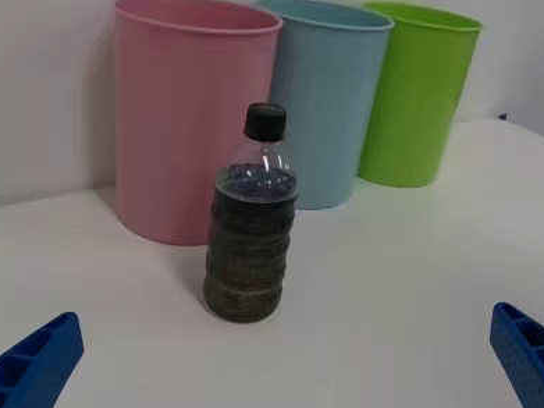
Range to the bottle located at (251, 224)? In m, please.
0.420

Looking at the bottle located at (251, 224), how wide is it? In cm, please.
6.7

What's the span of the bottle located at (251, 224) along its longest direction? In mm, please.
187

